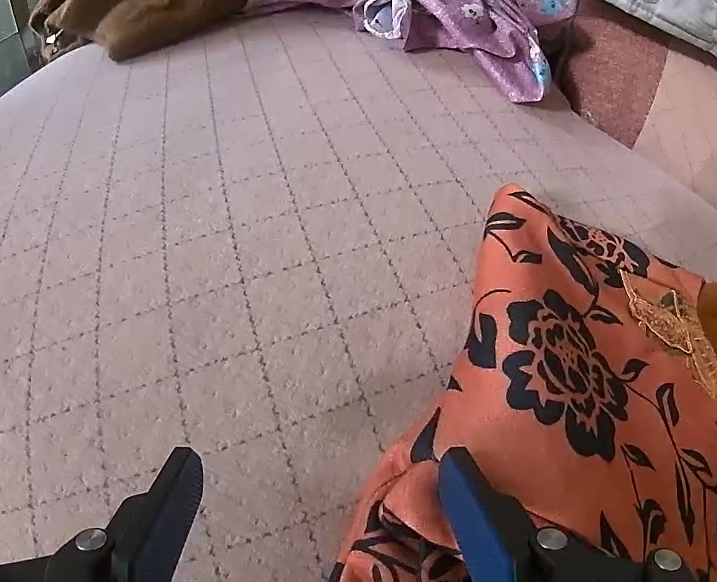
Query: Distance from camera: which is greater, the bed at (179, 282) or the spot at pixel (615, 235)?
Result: the spot at pixel (615, 235)
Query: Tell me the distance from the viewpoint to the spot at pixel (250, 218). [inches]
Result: 8.5 in
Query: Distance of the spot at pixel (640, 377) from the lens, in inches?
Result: 7.0 in
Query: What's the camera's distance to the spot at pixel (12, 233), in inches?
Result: 7.5 in
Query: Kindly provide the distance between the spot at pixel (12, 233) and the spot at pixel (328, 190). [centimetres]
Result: 19.0 cm
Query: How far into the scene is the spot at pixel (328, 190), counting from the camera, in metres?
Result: 0.236 m
